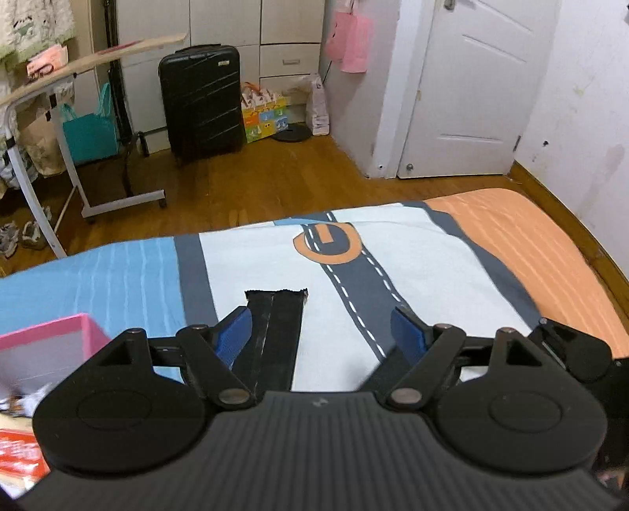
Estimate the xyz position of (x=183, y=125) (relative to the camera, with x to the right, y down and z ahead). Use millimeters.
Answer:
(-603, -517, 1148)

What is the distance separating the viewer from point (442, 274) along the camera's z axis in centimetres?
32.4

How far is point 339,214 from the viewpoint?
1.339 ft

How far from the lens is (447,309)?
0.288 metres

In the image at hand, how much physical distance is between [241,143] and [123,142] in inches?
23.41

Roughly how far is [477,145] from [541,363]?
1537 millimetres

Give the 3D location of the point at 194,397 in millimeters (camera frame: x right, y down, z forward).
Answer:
(-28, 35, 56)

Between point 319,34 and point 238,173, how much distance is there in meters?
0.895

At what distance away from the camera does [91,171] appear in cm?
109.0

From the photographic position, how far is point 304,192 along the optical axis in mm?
1188

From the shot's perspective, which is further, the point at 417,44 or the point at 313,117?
the point at 313,117

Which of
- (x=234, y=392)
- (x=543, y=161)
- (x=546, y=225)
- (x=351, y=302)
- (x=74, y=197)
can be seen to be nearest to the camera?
(x=234, y=392)

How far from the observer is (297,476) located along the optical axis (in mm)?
38

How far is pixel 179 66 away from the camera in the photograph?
0.949m

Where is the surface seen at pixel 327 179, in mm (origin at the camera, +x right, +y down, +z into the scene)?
(41, -271, 1272)

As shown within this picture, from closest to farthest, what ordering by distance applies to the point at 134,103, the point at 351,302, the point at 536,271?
the point at 351,302
the point at 536,271
the point at 134,103

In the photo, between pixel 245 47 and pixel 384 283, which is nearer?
pixel 384 283

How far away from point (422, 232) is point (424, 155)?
1.024 metres

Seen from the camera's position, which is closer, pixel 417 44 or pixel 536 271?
pixel 536 271

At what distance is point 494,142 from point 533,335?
1502 millimetres

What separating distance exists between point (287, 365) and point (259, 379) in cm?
2.7

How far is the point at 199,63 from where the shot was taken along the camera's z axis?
38.49 inches

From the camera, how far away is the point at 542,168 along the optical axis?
1.271 metres
